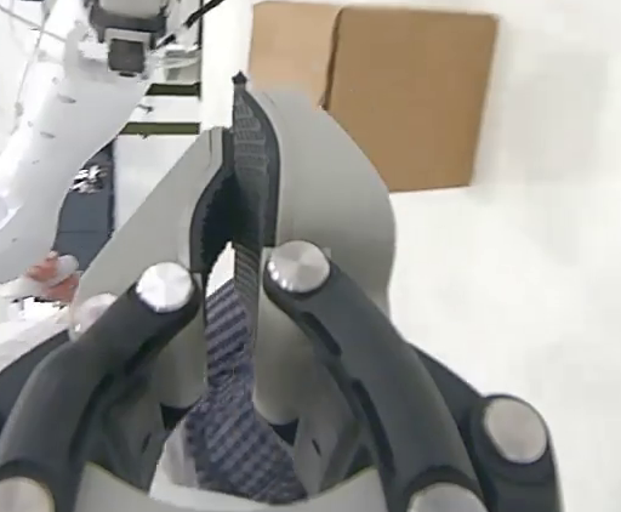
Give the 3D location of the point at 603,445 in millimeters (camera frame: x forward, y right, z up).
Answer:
(226, 102, -65)

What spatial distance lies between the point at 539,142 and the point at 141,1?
0.238 meters

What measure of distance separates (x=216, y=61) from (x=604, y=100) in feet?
1.938

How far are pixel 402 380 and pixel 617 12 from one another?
168mm

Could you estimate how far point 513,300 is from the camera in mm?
260

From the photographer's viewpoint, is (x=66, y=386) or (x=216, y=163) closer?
(x=66, y=386)

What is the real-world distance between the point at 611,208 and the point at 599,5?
0.069 metres

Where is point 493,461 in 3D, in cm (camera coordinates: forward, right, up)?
(7.2, 2.0, -2.2)

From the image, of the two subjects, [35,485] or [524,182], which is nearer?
[35,485]

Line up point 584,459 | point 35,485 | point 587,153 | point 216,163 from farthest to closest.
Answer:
point 584,459
point 587,153
point 216,163
point 35,485

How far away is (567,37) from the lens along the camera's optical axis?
204 mm

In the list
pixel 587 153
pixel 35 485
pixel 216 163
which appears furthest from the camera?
pixel 587 153

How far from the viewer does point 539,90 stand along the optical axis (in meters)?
0.221

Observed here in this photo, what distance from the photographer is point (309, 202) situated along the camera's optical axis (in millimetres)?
96

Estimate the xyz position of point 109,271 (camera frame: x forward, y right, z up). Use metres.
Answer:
(0.092, -0.032, -0.002)

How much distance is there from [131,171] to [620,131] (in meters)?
4.317

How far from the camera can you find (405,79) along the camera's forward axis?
0.770ft

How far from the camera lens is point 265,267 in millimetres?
87

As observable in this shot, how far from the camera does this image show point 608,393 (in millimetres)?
219

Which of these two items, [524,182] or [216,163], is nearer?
[216,163]

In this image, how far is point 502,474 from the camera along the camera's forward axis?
0.072 meters

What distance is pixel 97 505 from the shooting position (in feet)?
0.219
